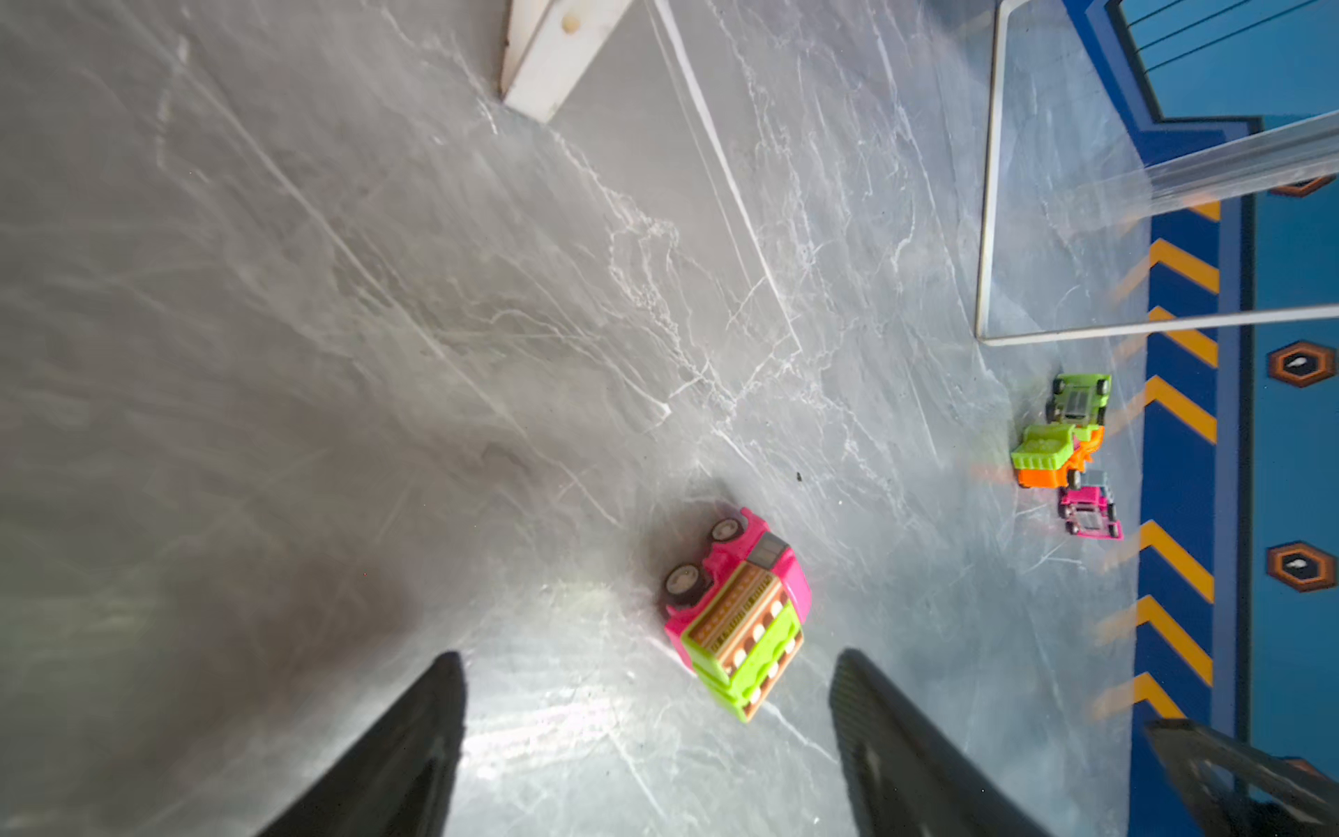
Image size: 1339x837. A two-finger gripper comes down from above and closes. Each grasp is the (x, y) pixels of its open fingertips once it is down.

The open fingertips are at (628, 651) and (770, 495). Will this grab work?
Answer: Yes

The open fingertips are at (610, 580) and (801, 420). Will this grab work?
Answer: No

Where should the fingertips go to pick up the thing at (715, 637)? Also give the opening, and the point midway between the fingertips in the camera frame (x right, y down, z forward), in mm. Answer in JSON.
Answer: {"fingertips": [[594, 673], [793, 492]], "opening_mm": 90, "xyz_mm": [18, 47, 149]}

